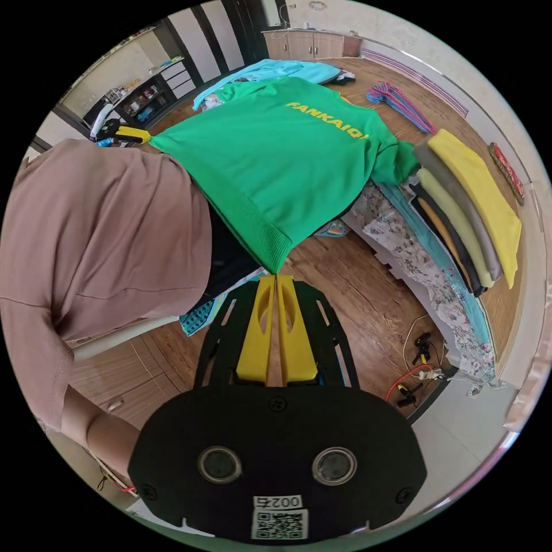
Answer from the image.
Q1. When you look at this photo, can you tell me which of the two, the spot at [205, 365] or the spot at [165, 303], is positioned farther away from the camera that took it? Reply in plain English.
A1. The spot at [165, 303] is farther.

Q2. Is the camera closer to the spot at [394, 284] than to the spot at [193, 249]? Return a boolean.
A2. false

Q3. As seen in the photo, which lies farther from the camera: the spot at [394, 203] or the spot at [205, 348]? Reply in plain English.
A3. It's the spot at [394, 203].

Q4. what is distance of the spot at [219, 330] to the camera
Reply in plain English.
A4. Roughly 7.5 cm.

